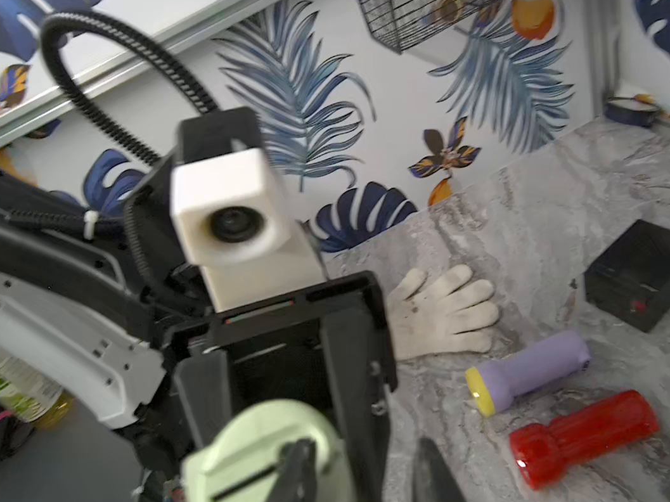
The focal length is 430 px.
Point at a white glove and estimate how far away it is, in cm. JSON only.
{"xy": [435, 321], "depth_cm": 55.2}
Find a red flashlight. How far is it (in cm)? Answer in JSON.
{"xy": [617, 421], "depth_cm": 36.5}
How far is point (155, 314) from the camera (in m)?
0.298
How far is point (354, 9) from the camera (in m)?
0.630
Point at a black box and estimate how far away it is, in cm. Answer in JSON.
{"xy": [646, 268], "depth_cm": 44.4}
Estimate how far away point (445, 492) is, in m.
0.076
